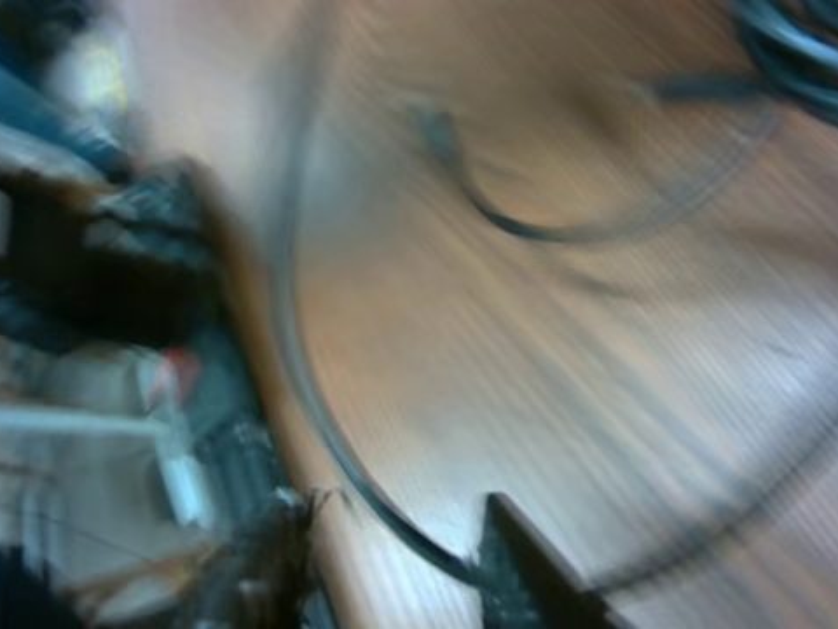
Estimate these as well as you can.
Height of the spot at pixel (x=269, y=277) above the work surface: 0.000 m
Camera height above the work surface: 0.244 m
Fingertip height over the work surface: 0.162 m
